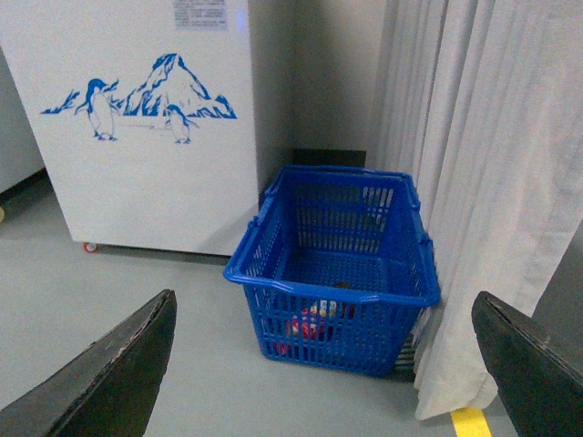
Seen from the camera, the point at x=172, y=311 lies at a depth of 3.8in.
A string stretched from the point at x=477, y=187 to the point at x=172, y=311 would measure 17.4in.
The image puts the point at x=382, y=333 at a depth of 23.9in.
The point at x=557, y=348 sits 3.0in from the camera.
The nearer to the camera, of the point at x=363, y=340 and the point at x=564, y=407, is the point at x=564, y=407.
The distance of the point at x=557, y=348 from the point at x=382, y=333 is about 22.2in.
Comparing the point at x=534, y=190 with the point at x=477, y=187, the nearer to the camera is the point at x=534, y=190.
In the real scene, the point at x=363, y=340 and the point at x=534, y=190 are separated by 15.0in, point to point.
